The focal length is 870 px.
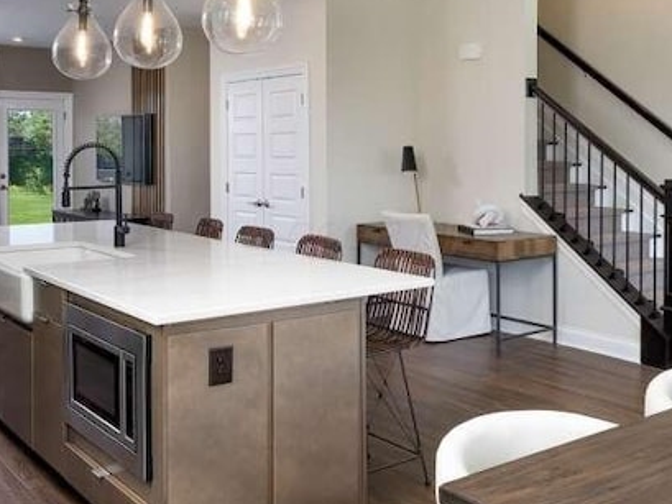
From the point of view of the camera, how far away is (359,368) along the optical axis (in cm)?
307

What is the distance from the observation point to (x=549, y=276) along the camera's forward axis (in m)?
6.15

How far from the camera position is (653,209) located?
663cm

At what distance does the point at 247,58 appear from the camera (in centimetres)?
761

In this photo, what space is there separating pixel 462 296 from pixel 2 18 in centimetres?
551

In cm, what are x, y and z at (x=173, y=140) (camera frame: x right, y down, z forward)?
(-173, -120, 943)

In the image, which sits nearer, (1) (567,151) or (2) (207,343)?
(2) (207,343)

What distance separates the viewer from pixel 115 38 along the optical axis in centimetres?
444

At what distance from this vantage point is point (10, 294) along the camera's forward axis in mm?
3818

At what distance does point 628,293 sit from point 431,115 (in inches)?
89.2

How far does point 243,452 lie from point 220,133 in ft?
18.1

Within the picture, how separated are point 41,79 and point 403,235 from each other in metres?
7.23

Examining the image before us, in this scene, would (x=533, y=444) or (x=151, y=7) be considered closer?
(x=533, y=444)

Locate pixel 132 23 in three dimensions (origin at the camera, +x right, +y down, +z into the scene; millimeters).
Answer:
(-1000, -1124, 4338)

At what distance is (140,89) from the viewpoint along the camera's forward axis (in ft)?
32.4

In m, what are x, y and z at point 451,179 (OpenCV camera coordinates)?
(0.92, -0.58, 6.90)

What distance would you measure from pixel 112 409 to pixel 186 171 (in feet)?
22.2

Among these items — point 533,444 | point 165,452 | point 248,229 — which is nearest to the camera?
point 533,444

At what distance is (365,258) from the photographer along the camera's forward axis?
708 centimetres

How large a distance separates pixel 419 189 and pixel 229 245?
9.96ft

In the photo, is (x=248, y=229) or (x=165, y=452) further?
(x=248, y=229)

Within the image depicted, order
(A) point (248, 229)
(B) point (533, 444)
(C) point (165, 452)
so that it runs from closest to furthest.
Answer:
(B) point (533, 444)
(C) point (165, 452)
(A) point (248, 229)

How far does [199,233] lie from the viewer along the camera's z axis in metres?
5.60
